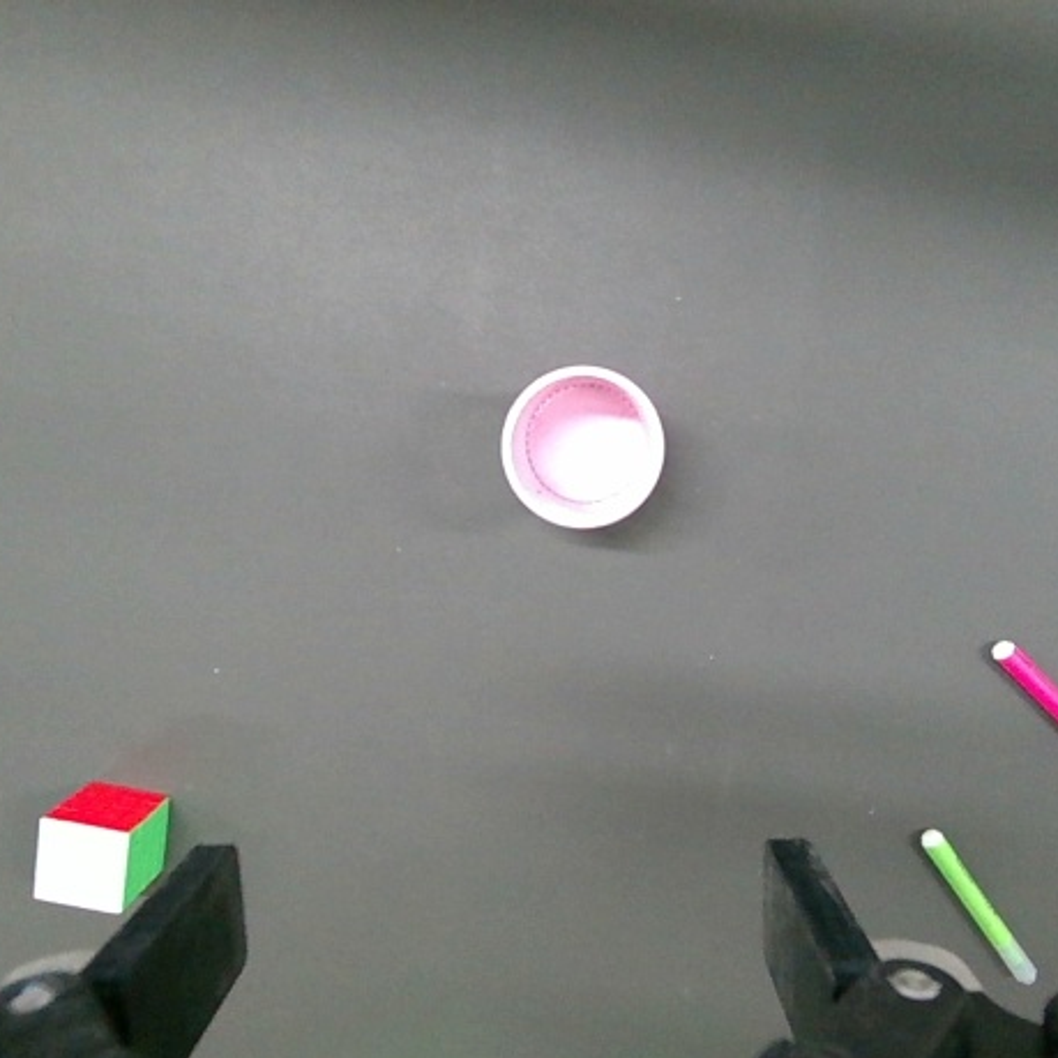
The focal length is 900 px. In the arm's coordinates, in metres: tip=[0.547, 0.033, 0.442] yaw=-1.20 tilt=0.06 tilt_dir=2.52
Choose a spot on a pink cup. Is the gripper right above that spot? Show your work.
Pink cup: at (586, 450)
Spot straight below the gripper: (581, 575)
Gap right in the image ≈ 0.006 m
Gap up in the image ≈ 0.084 m
Image right, in the arm's axes = (cos(yaw), sin(yaw)) = (cos(-1.20), sin(-1.20)) = (0.362, -0.932)
Image up, in the arm's axes = (-sin(yaw), cos(yaw)) = (0.932, 0.362)
Move = gap right × image right + gap up × image up = 0.006 × (0.362, -0.932) + 0.084 × (0.932, 0.362) = (0.080, 0.025) m
Goal = tip + move = (0.547, 0.033) + (0.080, 0.025) = (0.627, 0.058) m
Distance to move = √(0.080² + 0.025²) = 0.084 m
Lined up (within 0.02 m)? 0.084 ≥ 0.02, so no
